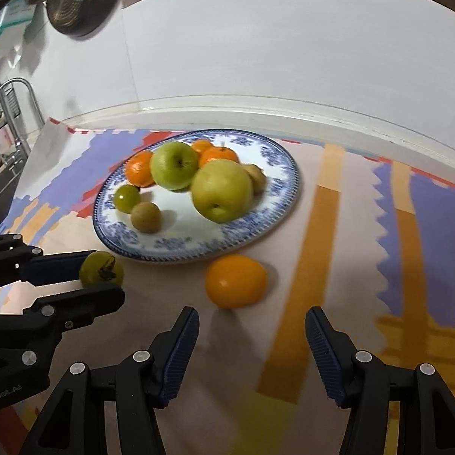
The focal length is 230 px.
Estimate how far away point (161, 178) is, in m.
0.20
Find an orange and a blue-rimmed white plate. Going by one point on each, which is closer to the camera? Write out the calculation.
Orange: pixel (234, 279), depth ≈ 13.3 cm
Blue-rimmed white plate: pixel (187, 237), depth ≈ 17.8 cm
Comparison: 13.3 < 17.8
Closer to the camera: orange
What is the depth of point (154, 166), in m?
0.20
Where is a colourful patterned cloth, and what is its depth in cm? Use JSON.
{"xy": [414, 266], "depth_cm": 16.2}
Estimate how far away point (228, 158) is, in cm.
20.3
